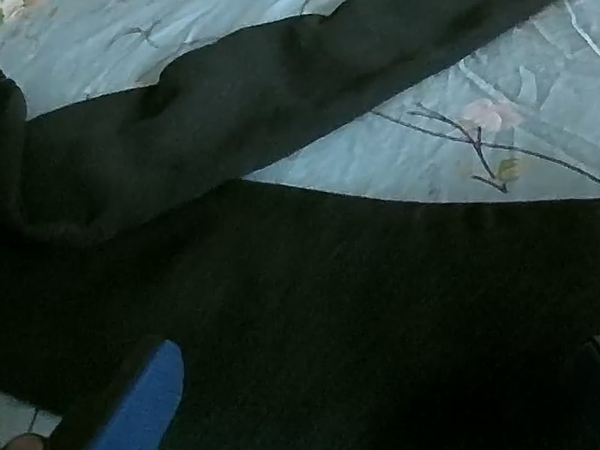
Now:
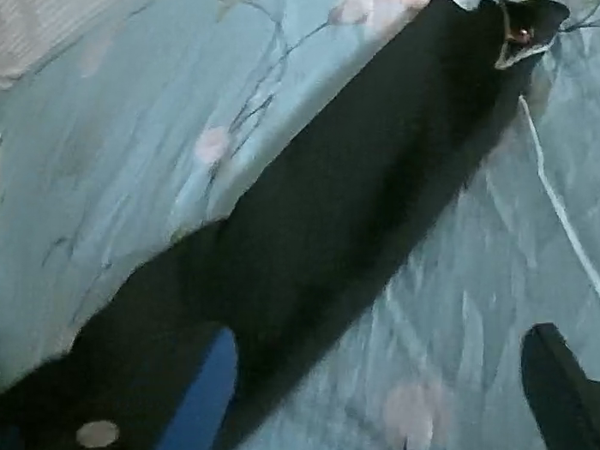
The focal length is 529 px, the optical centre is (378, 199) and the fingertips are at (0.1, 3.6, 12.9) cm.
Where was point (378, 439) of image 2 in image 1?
[457, 126]
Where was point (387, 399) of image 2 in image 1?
[465, 107]
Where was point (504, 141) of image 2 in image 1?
[547, 9]
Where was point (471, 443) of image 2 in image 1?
[532, 126]
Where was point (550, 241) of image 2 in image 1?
[580, 49]
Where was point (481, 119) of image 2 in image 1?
out of view
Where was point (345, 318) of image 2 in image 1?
[426, 72]
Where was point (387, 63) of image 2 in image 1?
out of view
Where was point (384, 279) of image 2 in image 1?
[458, 58]
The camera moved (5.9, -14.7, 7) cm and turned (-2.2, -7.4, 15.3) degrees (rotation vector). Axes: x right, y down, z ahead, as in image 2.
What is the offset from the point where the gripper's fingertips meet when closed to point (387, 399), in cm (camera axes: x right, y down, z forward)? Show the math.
Match in image 1: (465, 107)
Lens distortion: small
With the camera's turn undone = (465, 107) rotated by (2.2, 7.4, -15.3) degrees = (506, 54)
Disparity in y = 54 − 399 = -345 px
Pixels from centre = 54 − 199 = -145 px
Depth = (focal length × move down − pixels from centre × move ahead) / disparity = (529 × (-14.7) − (-145) × 7) / (-345) = (-7776.3 − (-1015)) / (-345) = -6761.3 / (-345) = 19.6 cm
Right of the camera ≈ 0.4 cm
Down from the camera ≈ 7.8 cm
From the fingertips = (right, down, depth) − fingertips = (0.4, 7.8, 19.6) − (0.1, 3.6, 12.9) = (0.3, 4.2, 6.7) cm
Between the fingers? no
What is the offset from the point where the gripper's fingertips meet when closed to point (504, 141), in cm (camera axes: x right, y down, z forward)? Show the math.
Match in image 1: (547, 9)
Lens distortion: too large to triangulate
Depth ≈ 23.8 cm
Right of the camera ≈ 5.8 cm
Down from the camera ≈ -2.7 cm
From the fingertips = (right, down, depth) − fingertips = (5.8, -2.7, 23.8) − (0.1, 3.6, 12.9) = (5.7, -6.3, 10.9) cm
Between the fingers? no
